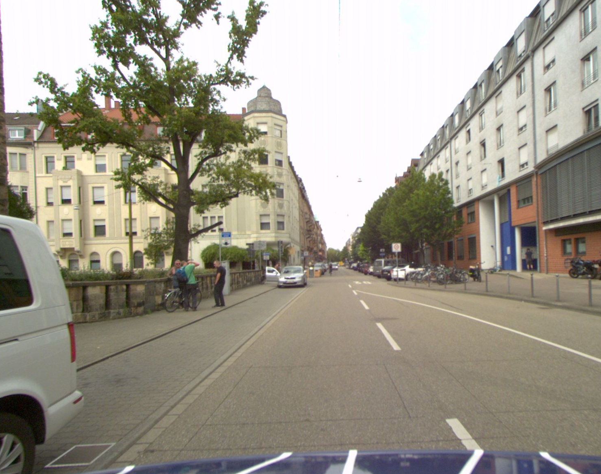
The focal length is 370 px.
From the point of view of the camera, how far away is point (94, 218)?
149ft

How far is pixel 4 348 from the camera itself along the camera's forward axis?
2637mm

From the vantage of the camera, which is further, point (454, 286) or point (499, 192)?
point (499, 192)

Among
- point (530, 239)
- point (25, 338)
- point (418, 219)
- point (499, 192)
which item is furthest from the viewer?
point (418, 219)

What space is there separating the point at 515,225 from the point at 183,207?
84.0 ft

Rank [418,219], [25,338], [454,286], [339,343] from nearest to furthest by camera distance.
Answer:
[25,338] → [339,343] → [454,286] → [418,219]

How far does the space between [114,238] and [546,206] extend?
1683 inches

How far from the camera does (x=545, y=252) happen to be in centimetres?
2254

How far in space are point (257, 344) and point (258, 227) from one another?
115 ft

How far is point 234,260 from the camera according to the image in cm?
4207

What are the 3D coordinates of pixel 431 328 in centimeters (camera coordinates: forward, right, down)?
(822, 311, 214)

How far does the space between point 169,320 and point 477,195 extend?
31349mm

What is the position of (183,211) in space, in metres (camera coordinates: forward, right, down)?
(27.80, -7.82, -1.67)

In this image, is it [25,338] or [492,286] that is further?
[492,286]

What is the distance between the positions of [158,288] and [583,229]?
21647 mm

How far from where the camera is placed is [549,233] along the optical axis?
73.3ft

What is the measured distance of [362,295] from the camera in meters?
17.9

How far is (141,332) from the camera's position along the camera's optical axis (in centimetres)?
971

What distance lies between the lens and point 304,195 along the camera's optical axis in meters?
74.8

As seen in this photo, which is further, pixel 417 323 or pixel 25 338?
pixel 417 323

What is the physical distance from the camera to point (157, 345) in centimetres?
834

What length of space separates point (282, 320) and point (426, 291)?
9688 mm

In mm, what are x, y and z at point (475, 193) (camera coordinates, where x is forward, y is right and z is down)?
(35149, 17629, -4321)
